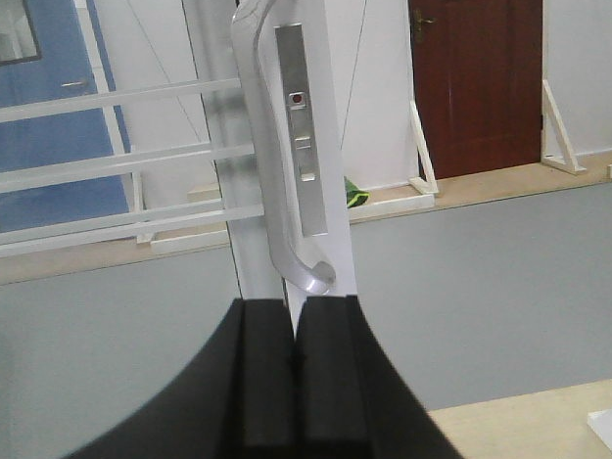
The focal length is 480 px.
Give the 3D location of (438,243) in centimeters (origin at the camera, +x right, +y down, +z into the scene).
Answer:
(64.7, 6.6, 240.0)

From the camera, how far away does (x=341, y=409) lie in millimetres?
79

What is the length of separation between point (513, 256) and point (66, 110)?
2.006m

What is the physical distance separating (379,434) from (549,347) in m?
1.688

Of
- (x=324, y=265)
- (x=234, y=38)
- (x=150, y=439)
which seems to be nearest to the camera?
(x=150, y=439)

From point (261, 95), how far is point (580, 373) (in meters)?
1.380

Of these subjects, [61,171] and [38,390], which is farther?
[38,390]

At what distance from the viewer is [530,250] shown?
2.184 metres

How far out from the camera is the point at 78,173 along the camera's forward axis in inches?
19.35

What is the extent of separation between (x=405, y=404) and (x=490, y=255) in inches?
88.85

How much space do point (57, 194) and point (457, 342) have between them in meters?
1.412

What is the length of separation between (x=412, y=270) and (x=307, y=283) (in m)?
1.719

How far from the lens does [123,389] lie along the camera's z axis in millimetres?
1658

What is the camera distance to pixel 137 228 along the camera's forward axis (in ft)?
1.672

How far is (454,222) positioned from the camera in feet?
8.540

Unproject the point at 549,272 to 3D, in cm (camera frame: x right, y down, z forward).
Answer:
(97.0, 17.0, 198.2)

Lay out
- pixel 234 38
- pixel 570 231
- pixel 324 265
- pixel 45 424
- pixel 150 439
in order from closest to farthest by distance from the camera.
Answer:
1. pixel 150 439
2. pixel 234 38
3. pixel 324 265
4. pixel 45 424
5. pixel 570 231

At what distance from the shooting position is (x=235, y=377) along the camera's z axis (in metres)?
0.087

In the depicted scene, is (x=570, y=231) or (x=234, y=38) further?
(x=570, y=231)

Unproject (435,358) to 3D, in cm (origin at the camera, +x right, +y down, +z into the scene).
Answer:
(40.8, 40.8, 157.2)

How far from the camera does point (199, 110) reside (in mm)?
467

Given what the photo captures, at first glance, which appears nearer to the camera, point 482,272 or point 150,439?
point 150,439

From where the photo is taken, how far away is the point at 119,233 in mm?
523
